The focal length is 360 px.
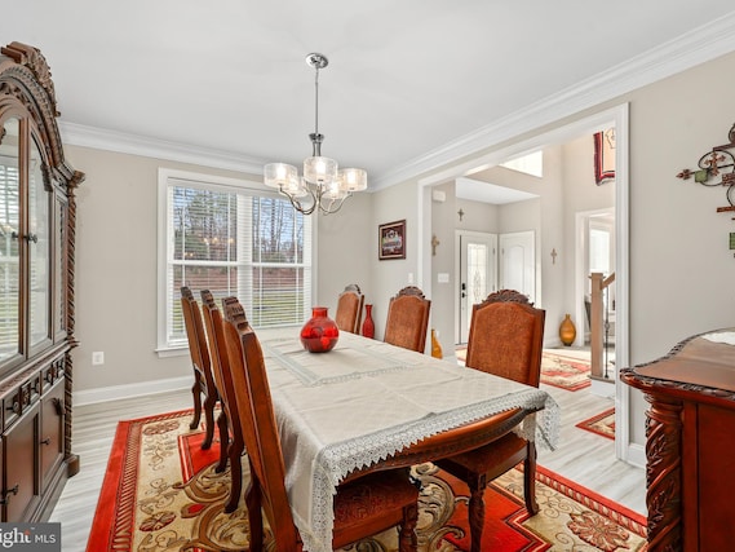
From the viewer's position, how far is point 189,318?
8.14ft

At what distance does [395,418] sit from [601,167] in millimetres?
5788

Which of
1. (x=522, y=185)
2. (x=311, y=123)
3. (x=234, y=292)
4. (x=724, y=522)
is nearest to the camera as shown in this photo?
(x=724, y=522)

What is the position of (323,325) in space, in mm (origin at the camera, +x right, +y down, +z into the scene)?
(-254, 290, 2142)

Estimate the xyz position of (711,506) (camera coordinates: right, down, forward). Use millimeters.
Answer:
(727, 486, 727)

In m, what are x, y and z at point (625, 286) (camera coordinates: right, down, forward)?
(1.67, 0.07, 2.24)

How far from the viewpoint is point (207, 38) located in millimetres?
2100

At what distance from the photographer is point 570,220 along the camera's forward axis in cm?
596

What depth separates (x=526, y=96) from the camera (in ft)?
8.66

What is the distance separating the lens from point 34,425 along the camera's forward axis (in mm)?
1687

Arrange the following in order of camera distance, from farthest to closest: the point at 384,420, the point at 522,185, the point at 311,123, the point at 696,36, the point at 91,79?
the point at 522,185 → the point at 311,123 → the point at 91,79 → the point at 696,36 → the point at 384,420

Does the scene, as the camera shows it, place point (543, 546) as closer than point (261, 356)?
No

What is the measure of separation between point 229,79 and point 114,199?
1.90m

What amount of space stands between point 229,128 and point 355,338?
227 cm

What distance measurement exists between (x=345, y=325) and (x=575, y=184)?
4906 mm

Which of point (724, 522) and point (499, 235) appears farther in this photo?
point (499, 235)

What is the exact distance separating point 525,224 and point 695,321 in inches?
168

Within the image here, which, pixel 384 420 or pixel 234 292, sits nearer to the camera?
pixel 384 420

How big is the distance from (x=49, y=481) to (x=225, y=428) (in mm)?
822

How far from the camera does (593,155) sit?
5583mm

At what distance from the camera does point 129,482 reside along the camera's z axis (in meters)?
2.11

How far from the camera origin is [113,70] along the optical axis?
97.3 inches

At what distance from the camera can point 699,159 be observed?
1945mm
